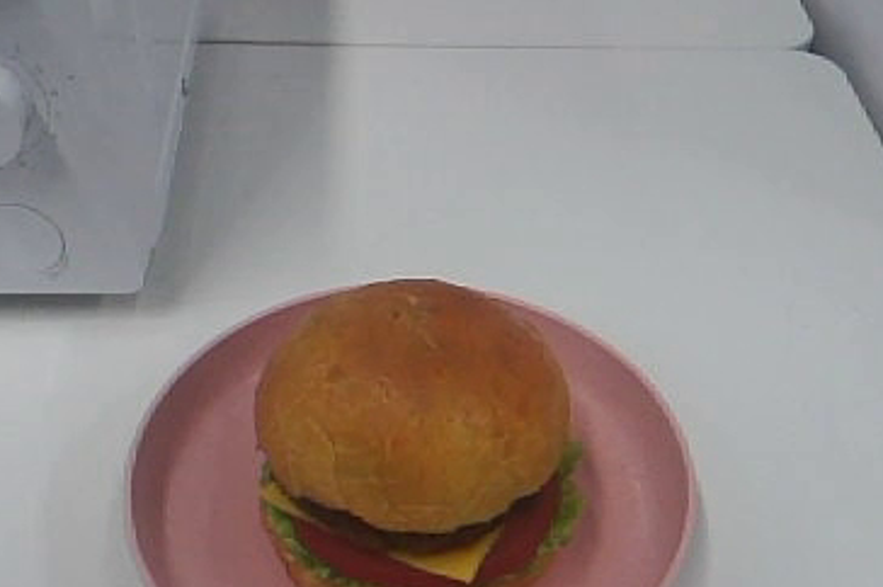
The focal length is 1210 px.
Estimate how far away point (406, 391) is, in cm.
36.7
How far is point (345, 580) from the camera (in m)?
0.397
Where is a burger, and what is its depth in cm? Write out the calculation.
Location: (411, 413)
Edges: (265, 465), (575, 445)
Size in the image = √((575 − 265)² + (465 − 445)²) = 311 px
Actual size ≈ 10.1 cm
Distance = focal length × actual size ÷ size in the image = 1210 × 10.1 ÷ 311 = 39.3 cm
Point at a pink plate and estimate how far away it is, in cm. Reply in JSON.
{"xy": [212, 566], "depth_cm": 42.9}
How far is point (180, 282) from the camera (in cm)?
54.9
